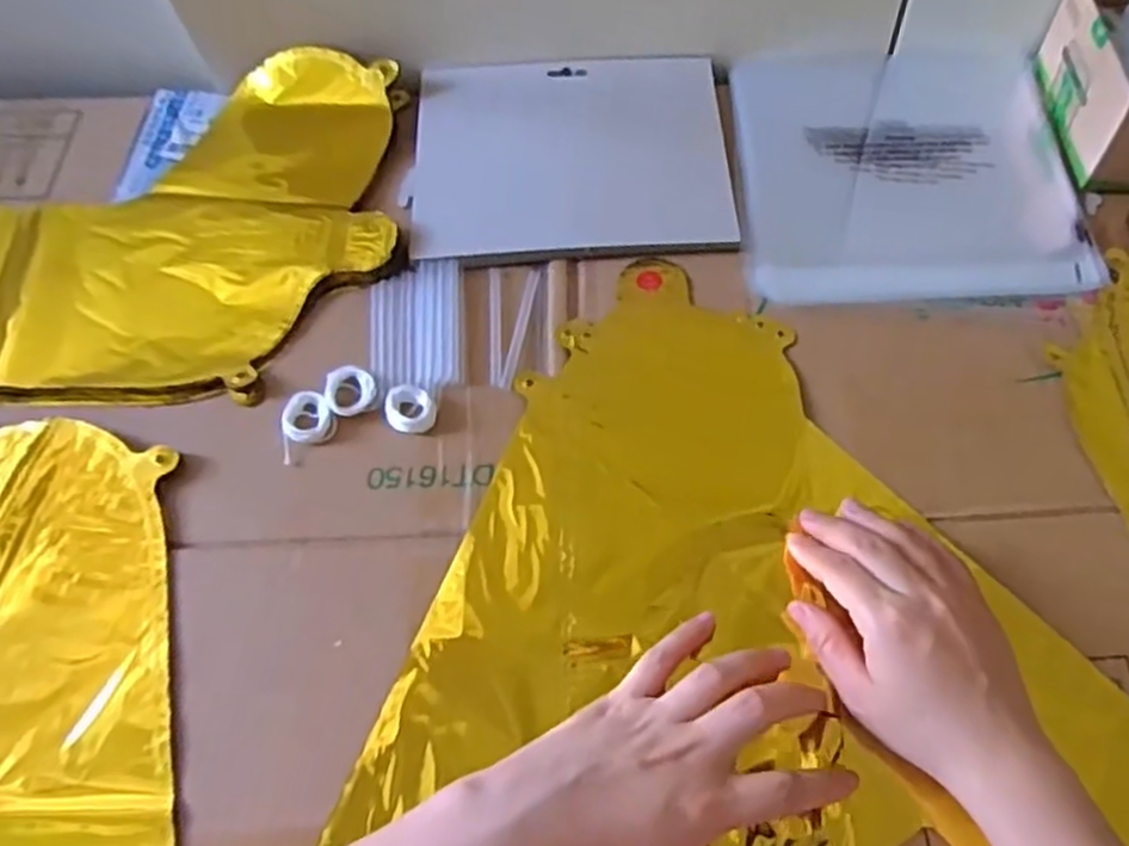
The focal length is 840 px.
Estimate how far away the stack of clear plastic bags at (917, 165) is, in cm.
53.8
